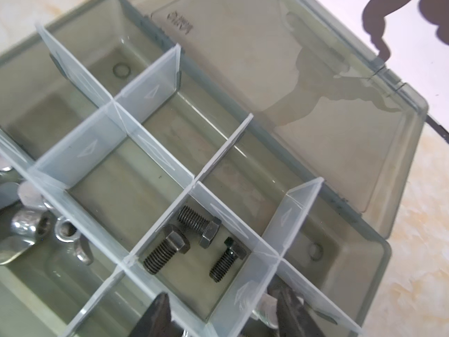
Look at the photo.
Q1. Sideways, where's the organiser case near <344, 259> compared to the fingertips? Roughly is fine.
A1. 11 centimetres to the right.

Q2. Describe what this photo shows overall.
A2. A see-through greyish plastic box with dividers rests on a pale, marbled surface. One compartment holds a few dark bolts, and shiny metal parts sit in another compartment at the left. The dark tips of a gripper reach in at the bottom edge.

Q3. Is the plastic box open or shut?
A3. It's open

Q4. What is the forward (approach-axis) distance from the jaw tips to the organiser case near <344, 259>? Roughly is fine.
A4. 9 centimetres.

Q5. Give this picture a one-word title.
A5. Hardware

